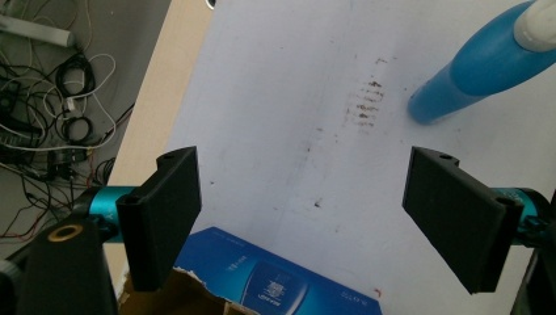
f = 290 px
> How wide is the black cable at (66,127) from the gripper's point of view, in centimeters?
around 14.2cm
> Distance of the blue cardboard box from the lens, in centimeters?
around 30.7cm
